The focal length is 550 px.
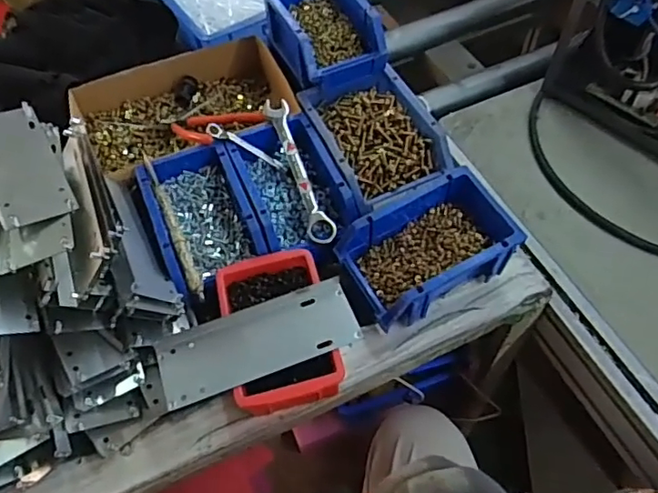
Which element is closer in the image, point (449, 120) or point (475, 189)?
point (475, 189)

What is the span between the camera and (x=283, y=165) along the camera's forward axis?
634 millimetres

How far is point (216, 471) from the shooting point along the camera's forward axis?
2.662 ft

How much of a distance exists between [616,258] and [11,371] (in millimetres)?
635

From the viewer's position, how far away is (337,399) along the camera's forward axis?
20.88 inches

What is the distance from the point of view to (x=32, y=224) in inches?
18.75

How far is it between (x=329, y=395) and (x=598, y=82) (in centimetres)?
55.2

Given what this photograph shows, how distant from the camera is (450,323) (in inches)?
22.07

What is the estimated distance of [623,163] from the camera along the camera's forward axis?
69.0 cm

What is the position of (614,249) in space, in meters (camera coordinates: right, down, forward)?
(0.326, 0.004, 0.639)

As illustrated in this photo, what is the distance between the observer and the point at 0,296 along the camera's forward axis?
47.8cm

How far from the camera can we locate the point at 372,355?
54.8 centimetres

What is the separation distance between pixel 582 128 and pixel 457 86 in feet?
0.62

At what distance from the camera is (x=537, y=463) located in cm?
107.9

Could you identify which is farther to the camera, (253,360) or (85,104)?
(85,104)

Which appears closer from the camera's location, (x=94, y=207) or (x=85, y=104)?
(x=94, y=207)

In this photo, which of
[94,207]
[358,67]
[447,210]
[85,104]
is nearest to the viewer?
[94,207]

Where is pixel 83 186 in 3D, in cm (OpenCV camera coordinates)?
(-22.3, -5.5, 49.6)

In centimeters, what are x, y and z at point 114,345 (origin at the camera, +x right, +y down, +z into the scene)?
(-20.0, 9.2, 51.0)

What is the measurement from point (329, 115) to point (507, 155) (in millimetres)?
246

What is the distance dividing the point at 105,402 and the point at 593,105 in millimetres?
703

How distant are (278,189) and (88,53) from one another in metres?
0.37

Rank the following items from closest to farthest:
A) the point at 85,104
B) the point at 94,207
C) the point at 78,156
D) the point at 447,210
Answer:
1. the point at 94,207
2. the point at 78,156
3. the point at 447,210
4. the point at 85,104
